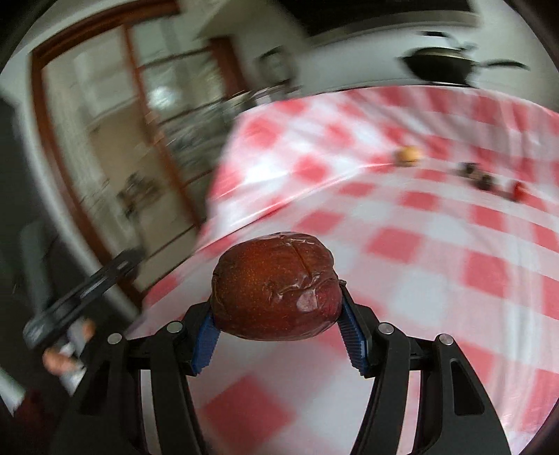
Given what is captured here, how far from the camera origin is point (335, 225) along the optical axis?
281 mm

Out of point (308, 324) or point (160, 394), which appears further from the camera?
point (308, 324)

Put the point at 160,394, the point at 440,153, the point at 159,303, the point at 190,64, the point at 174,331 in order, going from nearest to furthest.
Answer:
the point at 160,394 < the point at 174,331 < the point at 159,303 < the point at 440,153 < the point at 190,64

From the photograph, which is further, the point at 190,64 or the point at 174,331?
the point at 190,64

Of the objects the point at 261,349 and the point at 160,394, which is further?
the point at 261,349

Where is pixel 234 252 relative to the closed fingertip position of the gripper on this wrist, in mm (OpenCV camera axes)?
(-23, -26, -26)

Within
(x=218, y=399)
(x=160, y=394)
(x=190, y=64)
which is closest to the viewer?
(x=160, y=394)

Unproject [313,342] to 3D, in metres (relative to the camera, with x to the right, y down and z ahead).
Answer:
(0.027, 0.089, 0.158)

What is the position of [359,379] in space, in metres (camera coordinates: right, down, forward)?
(0.056, 0.104, 0.119)

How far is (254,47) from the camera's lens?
1.142 m

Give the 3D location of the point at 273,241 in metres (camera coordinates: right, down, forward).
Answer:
(-0.004, 0.004, 0.107)

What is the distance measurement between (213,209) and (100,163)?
1907 mm

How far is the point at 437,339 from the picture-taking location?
0.198 ft

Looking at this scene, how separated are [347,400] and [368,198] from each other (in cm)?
28.1

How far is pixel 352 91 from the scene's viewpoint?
0.432m

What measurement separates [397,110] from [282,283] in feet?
1.617

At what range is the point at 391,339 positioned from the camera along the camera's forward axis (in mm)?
66

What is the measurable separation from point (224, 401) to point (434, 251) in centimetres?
24.6

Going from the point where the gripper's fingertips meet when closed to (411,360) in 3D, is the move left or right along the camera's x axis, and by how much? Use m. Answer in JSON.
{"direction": "right", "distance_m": 0.048}

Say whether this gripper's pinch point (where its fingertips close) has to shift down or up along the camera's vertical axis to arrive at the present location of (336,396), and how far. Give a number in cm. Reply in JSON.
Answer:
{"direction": "down", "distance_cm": 7.7}

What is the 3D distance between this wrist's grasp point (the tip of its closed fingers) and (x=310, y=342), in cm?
6.5

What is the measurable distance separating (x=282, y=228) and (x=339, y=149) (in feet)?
0.655

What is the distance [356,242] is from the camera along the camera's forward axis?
0.790 ft

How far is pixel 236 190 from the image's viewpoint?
1.094ft

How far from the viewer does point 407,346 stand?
0.061 meters

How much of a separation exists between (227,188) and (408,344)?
0.319 metres

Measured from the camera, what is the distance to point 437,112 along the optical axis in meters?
0.309
